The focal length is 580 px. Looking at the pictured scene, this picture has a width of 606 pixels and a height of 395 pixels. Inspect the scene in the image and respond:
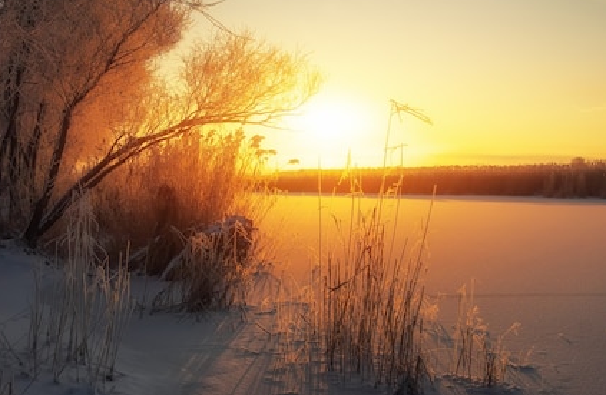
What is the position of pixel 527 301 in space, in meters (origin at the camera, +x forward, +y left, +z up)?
(4.51, -1.78, -0.82)

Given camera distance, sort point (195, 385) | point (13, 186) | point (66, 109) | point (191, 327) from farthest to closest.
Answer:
point (13, 186) > point (66, 109) > point (191, 327) > point (195, 385)

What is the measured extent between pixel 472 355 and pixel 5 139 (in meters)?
5.95

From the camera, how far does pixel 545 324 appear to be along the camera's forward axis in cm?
388

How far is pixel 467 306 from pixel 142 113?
14.7 feet

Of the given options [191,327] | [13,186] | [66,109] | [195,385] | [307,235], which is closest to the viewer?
[195,385]

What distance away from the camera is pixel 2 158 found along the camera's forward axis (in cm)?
690

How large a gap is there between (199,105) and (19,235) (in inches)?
101

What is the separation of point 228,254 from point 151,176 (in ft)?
6.02

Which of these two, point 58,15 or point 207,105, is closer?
point 58,15

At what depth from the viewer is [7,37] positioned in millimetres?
4248

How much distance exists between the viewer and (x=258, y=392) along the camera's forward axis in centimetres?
286

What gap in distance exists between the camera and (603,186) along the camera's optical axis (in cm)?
1559

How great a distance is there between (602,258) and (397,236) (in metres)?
3.01

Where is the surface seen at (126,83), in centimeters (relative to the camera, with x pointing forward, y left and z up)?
(703, 209, 136)

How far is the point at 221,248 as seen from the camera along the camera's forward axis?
18.3ft

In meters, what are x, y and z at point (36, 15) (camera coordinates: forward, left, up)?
(5.11, 2.28, 1.57)

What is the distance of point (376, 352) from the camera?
314cm

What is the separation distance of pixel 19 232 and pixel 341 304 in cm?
515

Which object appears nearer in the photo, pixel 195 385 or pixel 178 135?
pixel 195 385

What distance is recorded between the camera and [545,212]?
11.3 meters

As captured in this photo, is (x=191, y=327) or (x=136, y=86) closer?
(x=191, y=327)

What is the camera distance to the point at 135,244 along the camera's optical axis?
6509 millimetres
